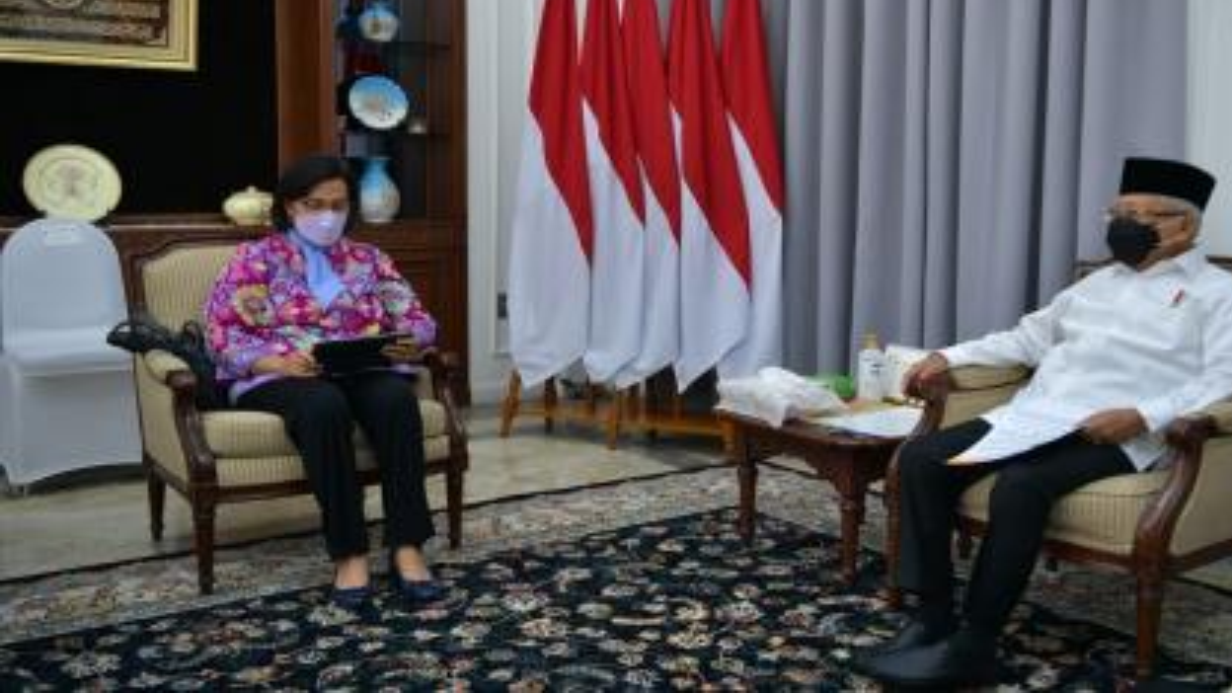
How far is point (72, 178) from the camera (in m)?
4.359
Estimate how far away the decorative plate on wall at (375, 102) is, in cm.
494.9
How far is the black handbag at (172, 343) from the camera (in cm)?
308.8
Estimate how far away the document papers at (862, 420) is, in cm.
312.9
